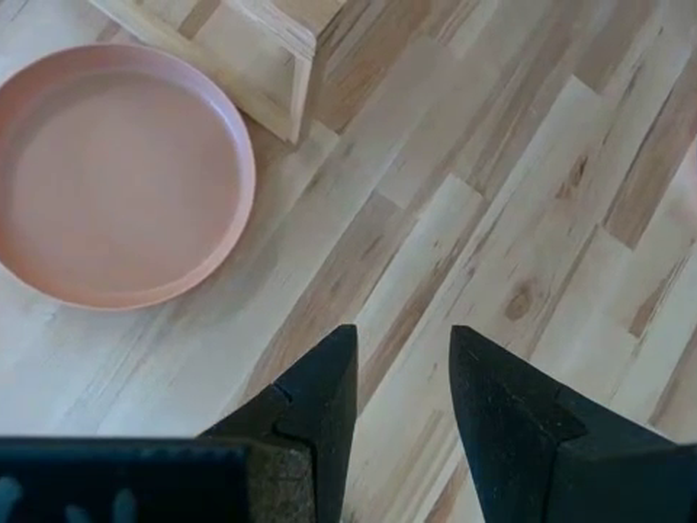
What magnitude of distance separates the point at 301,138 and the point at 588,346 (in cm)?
29.3

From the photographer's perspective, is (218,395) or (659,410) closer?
(218,395)

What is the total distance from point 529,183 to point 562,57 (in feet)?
0.405

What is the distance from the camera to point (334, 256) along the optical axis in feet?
1.197

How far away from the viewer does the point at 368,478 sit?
13.93 inches

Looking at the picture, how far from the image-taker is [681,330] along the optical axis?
0.406m

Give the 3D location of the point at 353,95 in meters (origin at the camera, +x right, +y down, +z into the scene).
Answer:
(0.004, -0.134, 0.379)

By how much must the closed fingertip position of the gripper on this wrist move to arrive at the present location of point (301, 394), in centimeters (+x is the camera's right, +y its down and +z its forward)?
(-2.2, 0.0, -3.9)

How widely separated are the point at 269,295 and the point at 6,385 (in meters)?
0.184

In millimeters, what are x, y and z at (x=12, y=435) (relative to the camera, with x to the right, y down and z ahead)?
(-225, 116, 319)

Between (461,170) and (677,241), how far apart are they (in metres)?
0.216

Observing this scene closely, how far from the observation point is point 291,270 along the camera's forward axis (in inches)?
14.13

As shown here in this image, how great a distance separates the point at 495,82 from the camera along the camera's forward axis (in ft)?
1.312

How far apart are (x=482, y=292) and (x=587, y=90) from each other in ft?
0.690

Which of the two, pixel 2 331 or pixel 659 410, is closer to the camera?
pixel 2 331

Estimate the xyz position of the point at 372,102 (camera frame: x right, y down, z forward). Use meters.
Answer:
(0.020, -0.129, 0.381)

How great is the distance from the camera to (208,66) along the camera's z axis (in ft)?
1.184

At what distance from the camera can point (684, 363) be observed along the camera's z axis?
40.3cm

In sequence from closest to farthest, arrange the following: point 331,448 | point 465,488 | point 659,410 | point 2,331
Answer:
point 331,448, point 2,331, point 465,488, point 659,410

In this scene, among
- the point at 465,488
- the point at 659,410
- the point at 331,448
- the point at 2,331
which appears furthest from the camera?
the point at 659,410

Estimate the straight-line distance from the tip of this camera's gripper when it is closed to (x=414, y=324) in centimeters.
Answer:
26.5

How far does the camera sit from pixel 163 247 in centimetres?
34.5

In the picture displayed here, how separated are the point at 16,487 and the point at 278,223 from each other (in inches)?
12.97

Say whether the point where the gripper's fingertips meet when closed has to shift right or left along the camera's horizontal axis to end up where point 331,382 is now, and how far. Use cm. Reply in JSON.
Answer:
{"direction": "left", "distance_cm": 1.7}

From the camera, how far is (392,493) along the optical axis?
35.6 cm

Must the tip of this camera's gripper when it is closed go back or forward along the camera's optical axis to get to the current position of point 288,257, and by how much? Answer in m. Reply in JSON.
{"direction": "forward", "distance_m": 0.251}

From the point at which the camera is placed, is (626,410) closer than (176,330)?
No
